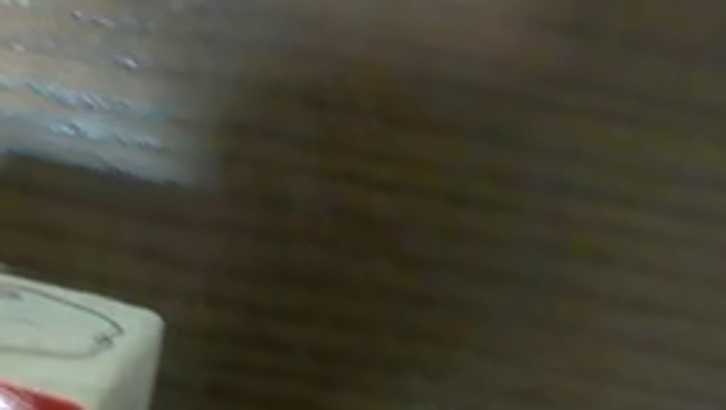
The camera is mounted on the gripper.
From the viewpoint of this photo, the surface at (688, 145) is 9.7 centimeters away.
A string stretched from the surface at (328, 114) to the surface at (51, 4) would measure 3.2 centimeters.
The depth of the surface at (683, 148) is 9.7 centimeters.
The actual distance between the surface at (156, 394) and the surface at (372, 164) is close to 3.5 centimeters.
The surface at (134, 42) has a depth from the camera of 9.3 centimeters.
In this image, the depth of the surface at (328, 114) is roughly 9.5 centimeters.
